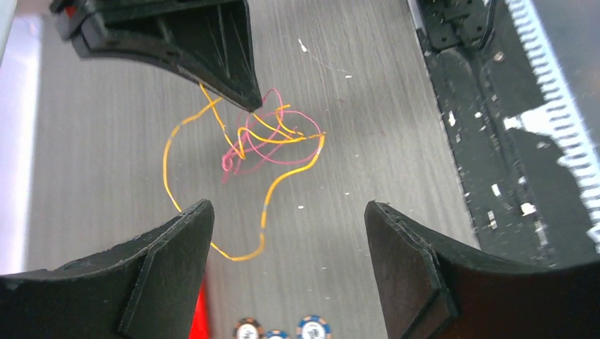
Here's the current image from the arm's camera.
Between point (504, 237) and point (177, 210), the one that lies farther from the camera is point (177, 210).
Comparing point (323, 256) with point (308, 53), the nearer to the camera is point (323, 256).
The camera's distance to point (68, 198) is greater than its distance to point (480, 192) by 19.1 cm.
The camera sees point (134, 215) at a depth of 47.6 cm.
The direct distance between point (68, 198) and point (480, 192) works out to 63.3 cm.
